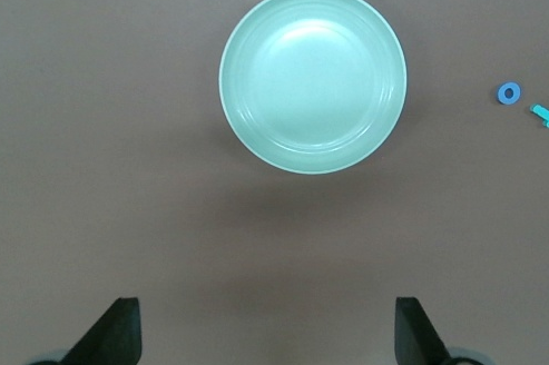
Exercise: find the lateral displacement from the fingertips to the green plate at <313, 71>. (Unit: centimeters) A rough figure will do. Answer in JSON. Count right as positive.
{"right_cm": 3}
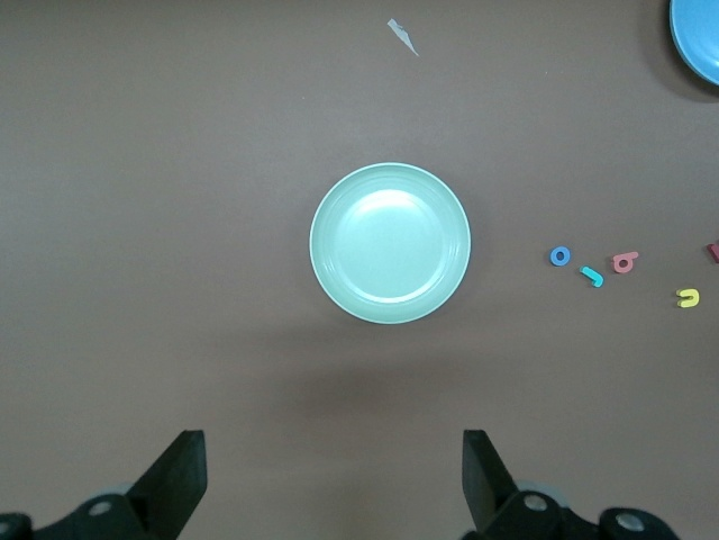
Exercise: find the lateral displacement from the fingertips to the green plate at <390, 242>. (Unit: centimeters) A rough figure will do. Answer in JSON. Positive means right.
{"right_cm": 4}
